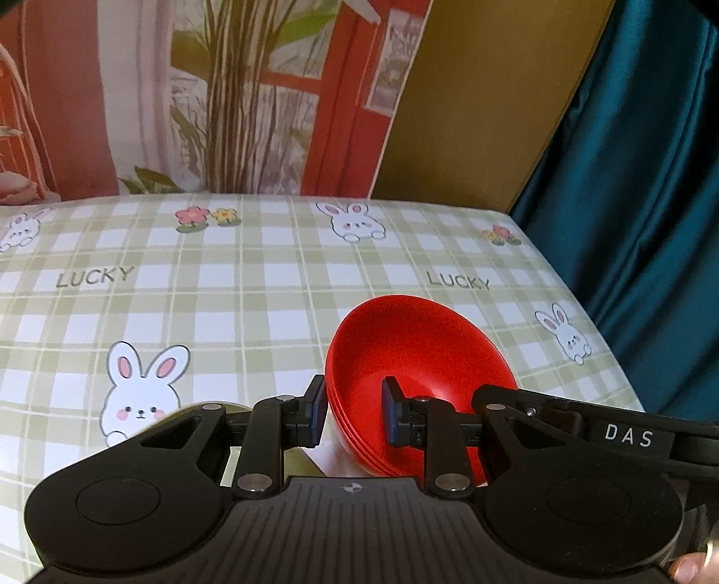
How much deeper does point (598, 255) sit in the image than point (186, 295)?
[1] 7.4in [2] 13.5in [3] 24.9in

1

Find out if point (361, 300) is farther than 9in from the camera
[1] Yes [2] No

1

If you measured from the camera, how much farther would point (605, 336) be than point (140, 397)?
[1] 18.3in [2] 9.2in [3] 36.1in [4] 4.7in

2

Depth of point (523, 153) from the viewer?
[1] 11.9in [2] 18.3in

2

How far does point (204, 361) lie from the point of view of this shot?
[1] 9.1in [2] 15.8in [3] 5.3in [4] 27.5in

1

